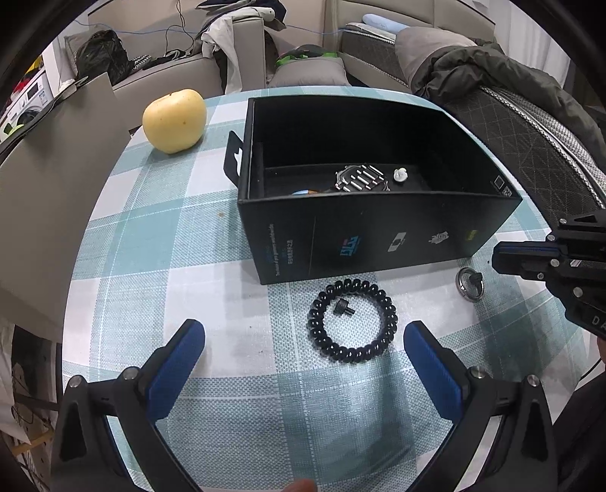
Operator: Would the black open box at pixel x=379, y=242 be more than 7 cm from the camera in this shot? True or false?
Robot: true
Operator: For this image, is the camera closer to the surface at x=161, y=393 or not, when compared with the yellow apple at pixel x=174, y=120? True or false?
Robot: true
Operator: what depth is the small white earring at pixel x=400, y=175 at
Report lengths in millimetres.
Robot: The camera is 191 mm from the small white earring at pixel x=400, y=175.
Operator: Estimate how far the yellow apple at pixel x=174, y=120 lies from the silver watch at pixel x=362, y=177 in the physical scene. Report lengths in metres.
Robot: I get 0.190 m.
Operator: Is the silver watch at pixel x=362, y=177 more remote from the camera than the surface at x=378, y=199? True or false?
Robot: true
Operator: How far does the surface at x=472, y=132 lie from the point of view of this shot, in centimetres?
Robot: The camera is 52.0 cm from the surface at x=472, y=132.
